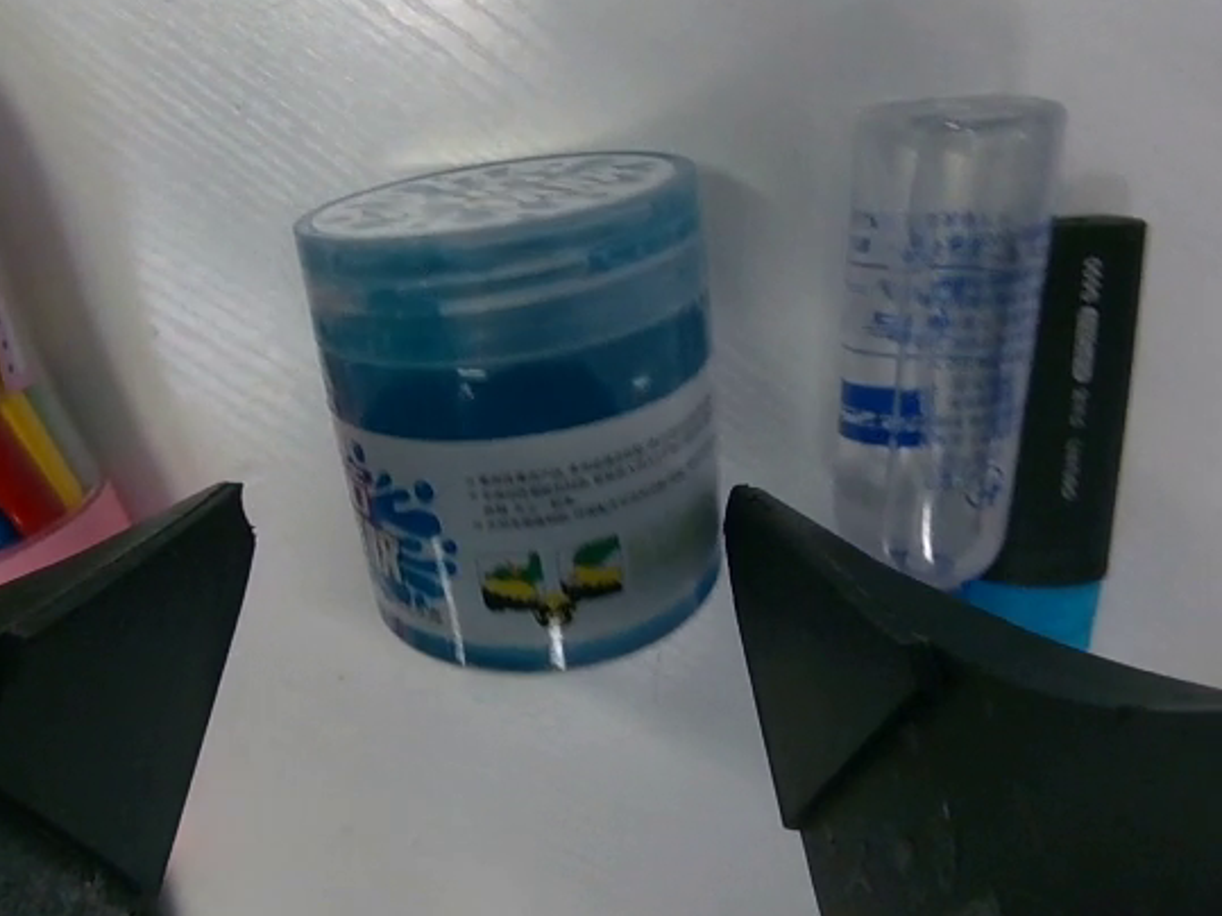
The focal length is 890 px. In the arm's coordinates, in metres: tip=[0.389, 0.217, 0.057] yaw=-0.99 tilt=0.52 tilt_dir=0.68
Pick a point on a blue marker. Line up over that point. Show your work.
Blue marker: pixel (1087, 402)
Spot straight below the gripper: (483, 506)
Offset right in the image ≈ 0.110 m
Offset up in the image ≈ 0.011 m
Image right, in the arm's axes = (cos(yaw), sin(yaw)) = (cos(-0.99), sin(-0.99)) = (0.549, -0.836)
Image up, in the arm's axes = (-sin(yaw), cos(yaw)) = (0.836, 0.549)
Move = offset right * image right + offset up * image up = 0.110 * (0.549, -0.836) + 0.011 * (0.836, 0.549) = (0.070, -0.086) m
Goal = tip + move = (0.389, 0.217) + (0.070, -0.086) = (0.459, 0.131) m
Distance to move = sqrt(0.070^2 + (-0.086)^2) = 0.111 m
Lined up before the move (within 0.02 m)? 0.111 >= 0.02, so no
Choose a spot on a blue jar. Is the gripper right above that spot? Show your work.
Blue jar: pixel (520, 411)
Spot straight below the gripper: (483, 506)
Offset right in the image ≈ 0.008 m
Offset up in the image ≈ 0.026 m
Image right, in the arm's axes = (cos(yaw), sin(yaw)) = (cos(-0.99), sin(-0.99)) = (0.549, -0.836)
Image up, in the arm's axes = (-sin(yaw), cos(yaw)) = (0.836, 0.549)
Move = offset right * image right + offset up * image up = 0.008 * (0.549, -0.836) + 0.026 * (0.836, 0.549) = (0.026, 0.008) m
Goal = tip + move = (0.389, 0.217) + (0.026, 0.008) = (0.415, 0.225) m
Distance to move = sqrt(0.026^2 + 0.008^2) = 0.027 m
Lined up (within 0.02 m)? 0.027 >= 0.02, so no
